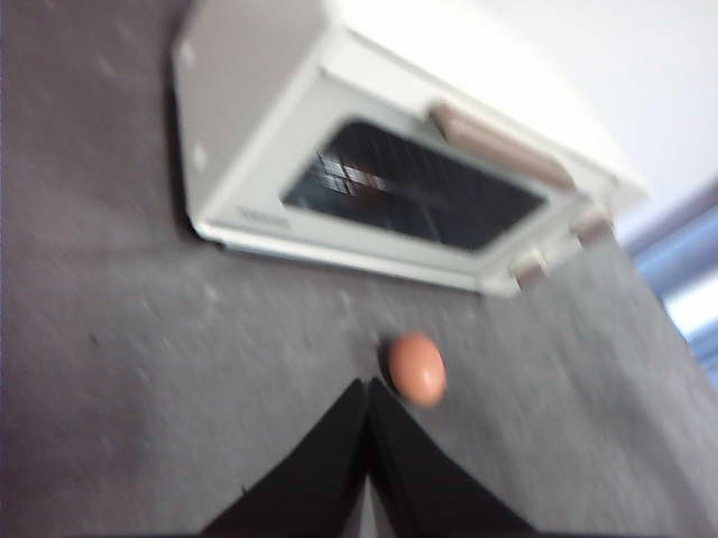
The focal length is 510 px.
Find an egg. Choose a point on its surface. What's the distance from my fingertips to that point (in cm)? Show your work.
Where the fingertips would meet: pixel (371, 392), depth ≈ 12.3 cm
Egg: pixel (417, 372), depth ≈ 39.9 cm
Ahead = object depth - fingertip depth = 39.9 - 12.3 = 27.6 cm
Right of the fingertips ≈ 3.8 cm
Down from the fingertips ≈ 5.1 cm
Total distance = √(ahead² + right² + down²) = √(27.6² + 3.8² + 5.1²) = 28.3 cm
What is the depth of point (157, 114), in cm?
43.3
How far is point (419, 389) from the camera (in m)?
0.398
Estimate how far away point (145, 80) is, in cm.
44.8
